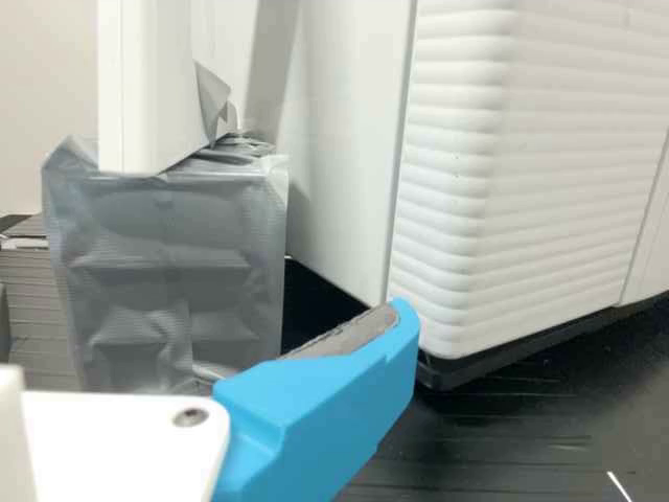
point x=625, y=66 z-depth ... 18.1cm
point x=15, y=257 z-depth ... 38.7cm
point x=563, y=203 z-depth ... 19.0cm
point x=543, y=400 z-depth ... 22.9cm
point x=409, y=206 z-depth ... 18.7cm
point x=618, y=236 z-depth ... 22.3cm
